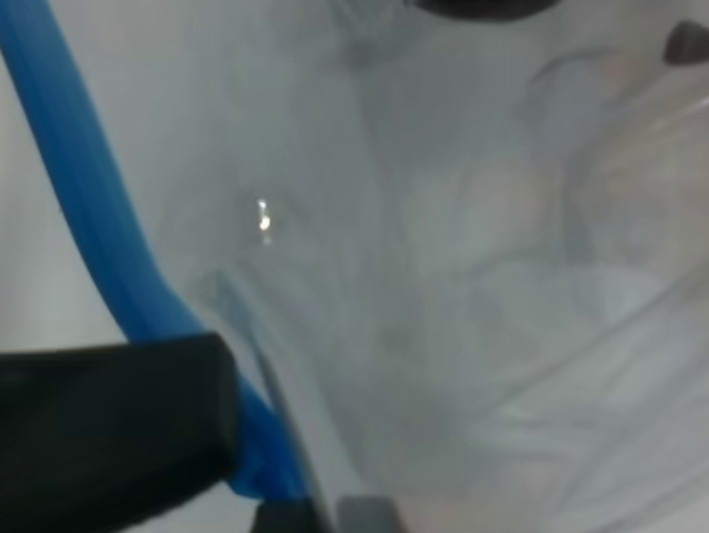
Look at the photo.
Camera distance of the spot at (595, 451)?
27.8cm.

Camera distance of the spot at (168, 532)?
43.1cm.

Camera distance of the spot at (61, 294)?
50.8cm.

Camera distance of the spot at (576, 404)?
28.2cm.

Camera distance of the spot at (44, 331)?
52.1cm.

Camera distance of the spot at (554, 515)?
28.8cm.

